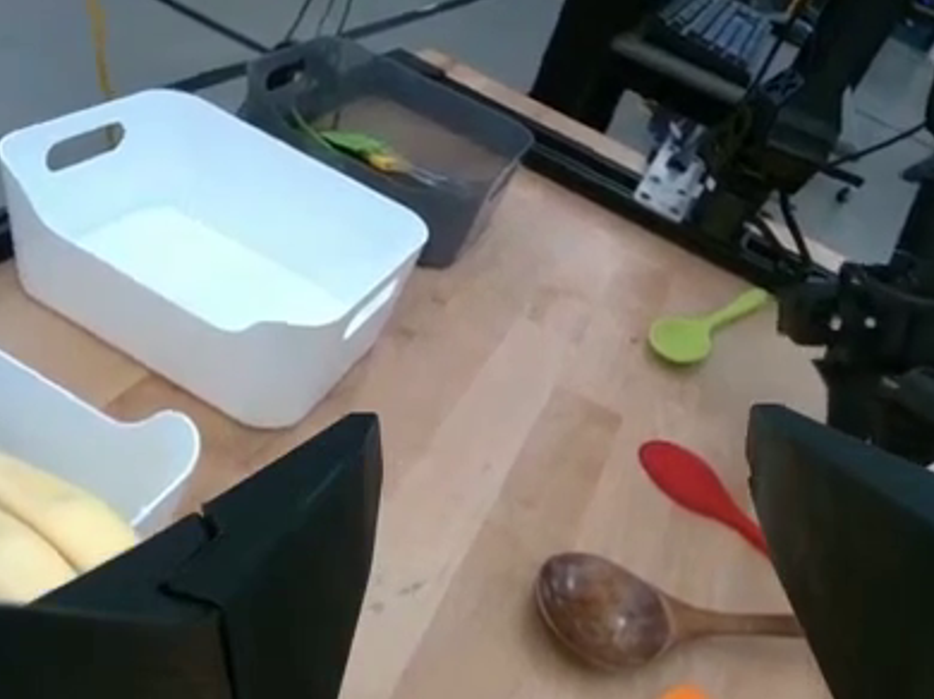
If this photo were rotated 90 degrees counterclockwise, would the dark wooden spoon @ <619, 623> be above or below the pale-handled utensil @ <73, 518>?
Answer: above
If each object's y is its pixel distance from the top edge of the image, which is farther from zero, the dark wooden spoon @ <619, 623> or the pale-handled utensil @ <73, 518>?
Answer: the dark wooden spoon
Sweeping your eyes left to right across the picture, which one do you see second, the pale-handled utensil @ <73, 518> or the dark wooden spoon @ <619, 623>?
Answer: the dark wooden spoon
